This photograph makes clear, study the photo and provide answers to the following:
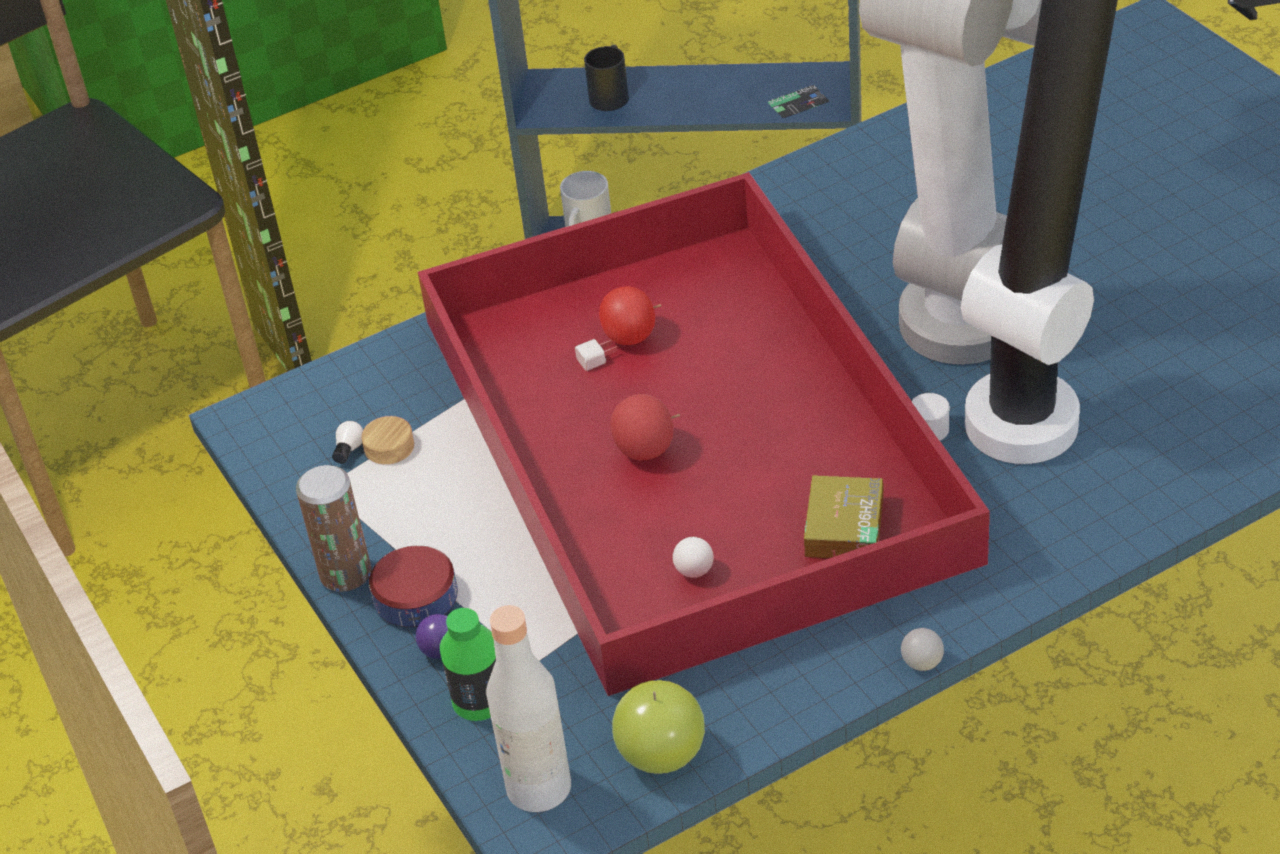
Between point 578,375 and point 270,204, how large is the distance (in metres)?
1.145

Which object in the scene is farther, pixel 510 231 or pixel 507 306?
pixel 510 231

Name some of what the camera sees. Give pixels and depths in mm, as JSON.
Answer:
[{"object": "can", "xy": [334, 528], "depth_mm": 2178}, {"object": "bottle", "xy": [468, 663], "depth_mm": 2055}]

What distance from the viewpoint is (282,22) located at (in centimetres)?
413.8

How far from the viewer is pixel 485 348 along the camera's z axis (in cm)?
249.2

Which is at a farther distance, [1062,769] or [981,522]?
[1062,769]

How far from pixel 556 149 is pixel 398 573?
2.012 m

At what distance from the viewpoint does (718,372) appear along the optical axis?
95.69 inches

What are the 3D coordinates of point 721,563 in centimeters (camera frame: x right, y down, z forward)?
(8.1, 13.6, 222.6)

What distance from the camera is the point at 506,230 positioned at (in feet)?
12.949

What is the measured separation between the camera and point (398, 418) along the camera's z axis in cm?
239.0

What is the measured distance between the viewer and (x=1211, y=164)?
8.612ft

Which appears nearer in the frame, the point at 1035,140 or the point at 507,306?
the point at 1035,140

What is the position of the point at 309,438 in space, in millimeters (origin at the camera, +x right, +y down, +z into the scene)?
(-357, 12, 2414)

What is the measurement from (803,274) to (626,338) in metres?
0.207

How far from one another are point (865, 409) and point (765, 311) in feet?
0.643

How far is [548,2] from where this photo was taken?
14.658 feet

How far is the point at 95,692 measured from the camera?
6.111 ft
